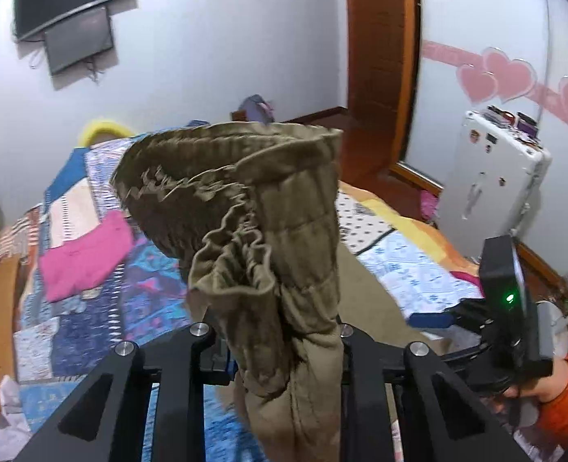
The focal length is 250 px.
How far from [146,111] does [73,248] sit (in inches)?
46.22

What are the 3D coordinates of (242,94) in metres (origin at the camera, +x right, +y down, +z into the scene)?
(-0.292, -0.982, 1.598)

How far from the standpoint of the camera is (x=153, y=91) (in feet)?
3.906

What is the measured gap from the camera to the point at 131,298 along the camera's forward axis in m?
0.279

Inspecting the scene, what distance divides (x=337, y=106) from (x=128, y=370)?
263.7cm

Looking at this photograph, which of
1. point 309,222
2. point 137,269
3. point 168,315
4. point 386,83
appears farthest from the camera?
point 386,83

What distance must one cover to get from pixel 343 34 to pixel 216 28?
48.20 inches

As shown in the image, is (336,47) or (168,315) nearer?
(168,315)

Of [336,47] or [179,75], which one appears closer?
[179,75]

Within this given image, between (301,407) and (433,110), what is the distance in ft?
4.663

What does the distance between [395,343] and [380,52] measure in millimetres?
2177

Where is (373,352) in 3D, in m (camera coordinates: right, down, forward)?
(0.030, 0.040, 0.072)

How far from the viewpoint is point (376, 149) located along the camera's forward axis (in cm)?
173.5

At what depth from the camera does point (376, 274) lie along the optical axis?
32.8cm

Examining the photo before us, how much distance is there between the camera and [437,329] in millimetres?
235

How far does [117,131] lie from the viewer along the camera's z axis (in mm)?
1164

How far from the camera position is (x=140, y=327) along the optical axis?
24.3 centimetres

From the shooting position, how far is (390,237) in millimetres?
380

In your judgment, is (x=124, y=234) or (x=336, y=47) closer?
(x=124, y=234)

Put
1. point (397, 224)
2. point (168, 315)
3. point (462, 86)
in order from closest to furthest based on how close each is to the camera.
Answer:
1. point (168, 315)
2. point (397, 224)
3. point (462, 86)

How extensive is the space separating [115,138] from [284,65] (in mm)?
1352

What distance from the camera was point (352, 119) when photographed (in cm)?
217.9

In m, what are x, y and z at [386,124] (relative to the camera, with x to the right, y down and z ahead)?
(0.913, -0.927, 1.937)
